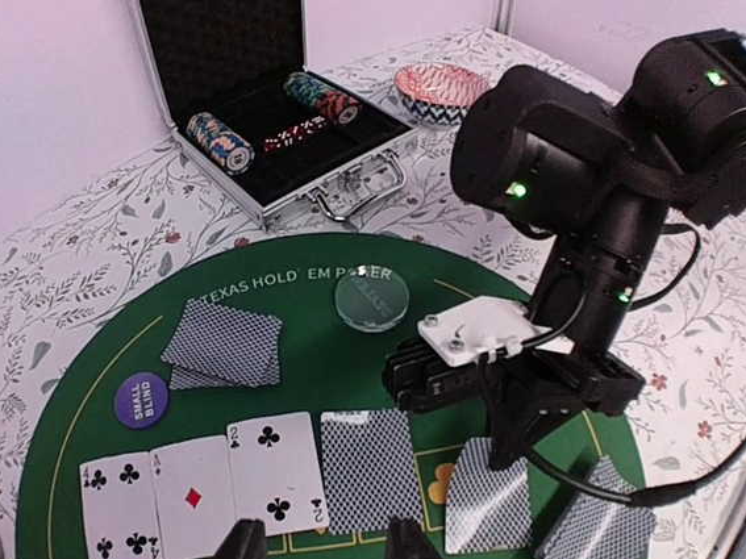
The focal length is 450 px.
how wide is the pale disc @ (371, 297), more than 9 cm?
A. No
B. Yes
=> A
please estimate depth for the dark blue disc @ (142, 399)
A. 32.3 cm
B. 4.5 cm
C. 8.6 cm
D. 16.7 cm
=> A
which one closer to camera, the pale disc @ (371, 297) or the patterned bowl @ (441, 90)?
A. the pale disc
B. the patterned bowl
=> A
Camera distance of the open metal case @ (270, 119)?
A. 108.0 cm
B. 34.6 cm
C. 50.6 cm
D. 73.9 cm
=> C
